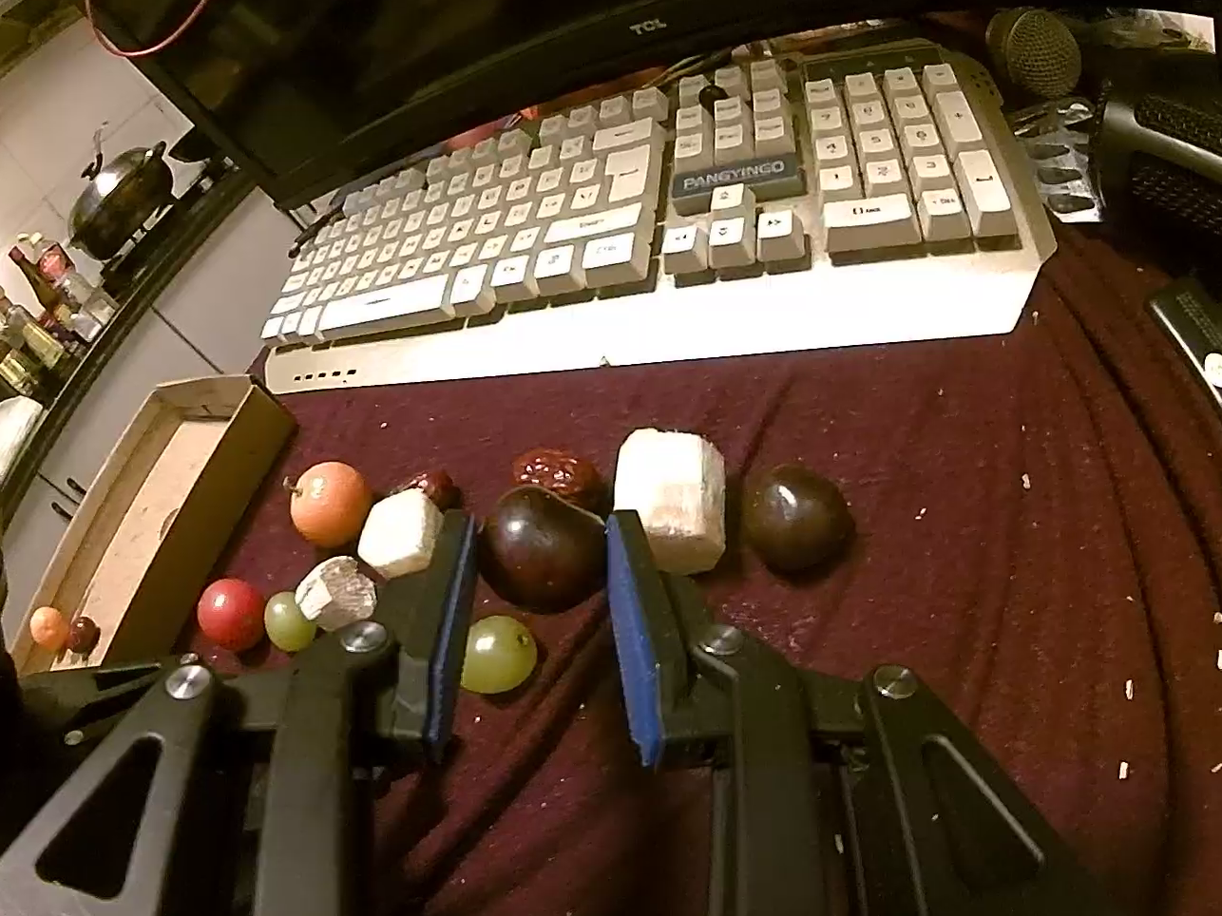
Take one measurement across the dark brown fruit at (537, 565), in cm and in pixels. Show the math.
Physical size ≈ 2.3 cm
Edge pixels: (517, 605), (571, 503)
Size in pixels = √((571 − 517)² + (605 − 503)²) = 115 px
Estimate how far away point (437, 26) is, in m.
0.277
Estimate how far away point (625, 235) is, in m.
0.220
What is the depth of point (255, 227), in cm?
104.1
